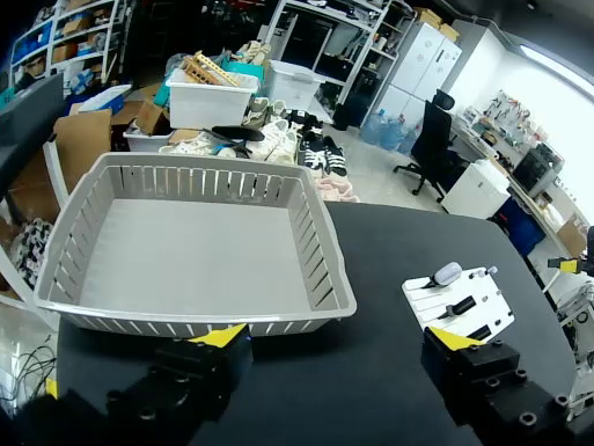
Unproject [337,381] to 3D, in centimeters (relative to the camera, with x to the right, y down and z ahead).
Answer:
(3.9, 17.9, 23.2)

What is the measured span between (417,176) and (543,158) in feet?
5.352

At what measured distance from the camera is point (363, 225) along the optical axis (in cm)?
44.7

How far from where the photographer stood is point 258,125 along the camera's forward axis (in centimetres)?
110.6

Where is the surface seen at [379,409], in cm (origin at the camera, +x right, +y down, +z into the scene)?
(8.6, 21.8, 21.2)

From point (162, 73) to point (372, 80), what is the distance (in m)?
2.596

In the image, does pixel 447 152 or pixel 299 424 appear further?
pixel 447 152

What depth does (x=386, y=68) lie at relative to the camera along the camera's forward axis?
2665mm

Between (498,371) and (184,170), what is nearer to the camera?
(498,371)

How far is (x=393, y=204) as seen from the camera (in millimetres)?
2054

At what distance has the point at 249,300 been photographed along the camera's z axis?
0.283 metres

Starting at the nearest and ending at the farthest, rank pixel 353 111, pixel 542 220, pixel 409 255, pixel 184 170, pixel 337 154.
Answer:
pixel 184 170 → pixel 409 255 → pixel 337 154 → pixel 542 220 → pixel 353 111

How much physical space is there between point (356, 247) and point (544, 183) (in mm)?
2907

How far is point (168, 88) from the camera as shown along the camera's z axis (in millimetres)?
1153

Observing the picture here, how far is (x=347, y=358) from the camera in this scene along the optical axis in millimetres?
257

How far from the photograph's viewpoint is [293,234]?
37.8cm

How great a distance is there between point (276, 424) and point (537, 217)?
284.0 centimetres

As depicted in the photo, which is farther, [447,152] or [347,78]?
[347,78]

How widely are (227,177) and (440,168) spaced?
249.3 centimetres

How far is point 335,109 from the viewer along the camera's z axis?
299.1 centimetres

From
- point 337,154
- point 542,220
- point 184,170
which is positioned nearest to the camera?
point 184,170

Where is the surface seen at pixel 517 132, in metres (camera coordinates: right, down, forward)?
(2.893, -1.338, 2.144)

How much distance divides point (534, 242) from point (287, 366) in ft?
10.436
